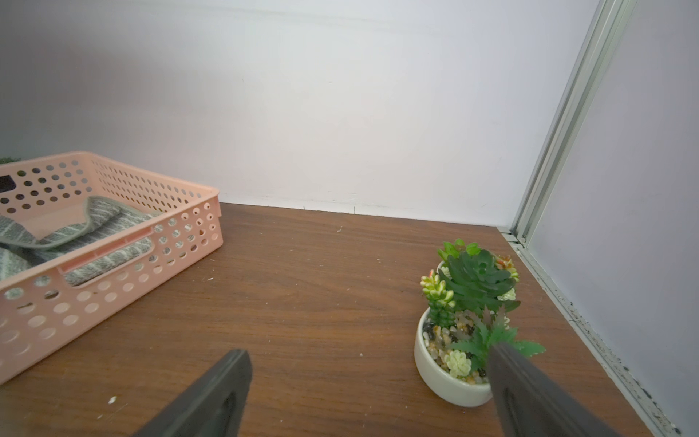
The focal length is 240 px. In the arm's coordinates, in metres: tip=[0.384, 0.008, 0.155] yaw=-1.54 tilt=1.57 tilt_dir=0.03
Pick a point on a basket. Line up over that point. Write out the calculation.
Basket: pixel (113, 295)
Going straight down, the gripper lands: below the picture
Offset right in the picture ≈ -0.250 m
Offset up in the picture ≈ 0.127 m
Picture right, in the arm's axes = (cos(yaw), sin(yaw)) = (cos(-1.54), sin(-1.54)) = (0.031, -1.000)
Picture up, in the arm's axes = (-sin(yaw), cos(yaw)) = (1.000, 0.031)
Move = offset right × picture right + offset up × picture up = -0.250 × (0.031, -1.000) + 0.127 × (1.000, 0.031) = (0.119, 0.254) m
Target = tip + move = (0.384, 0.008) + (0.119, 0.254) = (0.503, 0.262) m
Length of the move = √(0.119² + 0.254²) = 0.280 m
Lined up already (within 0.02 m)? 0.280 ≥ 0.02, so no
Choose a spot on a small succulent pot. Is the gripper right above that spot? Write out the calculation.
Small succulent pot: pixel (449, 378)
Going straight down, the gripper lands: below the picture
Offset right in the picture ≈ 0.073 m
Offset up in the picture ≈ 0.060 m
Picture right, in the arm's axes = (cos(yaw), sin(yaw)) = (cos(-1.54), sin(-1.54)) = (0.031, -1.000)
Picture up, in the arm's axes = (-sin(yaw), cos(yaw)) = (1.000, 0.031)
Move = offset right × picture right + offset up × picture up = 0.073 × (0.031, -1.000) + 0.060 × (1.000, 0.031) = (0.062, -0.071) m
Target = tip + move = (0.384, 0.008) + (0.062, -0.071) = (0.446, -0.063) m
Length of the move = √(0.062² + (-0.071)²) = 0.094 m
Lined up (within 0.02 m)? 0.094 ≥ 0.02, so no
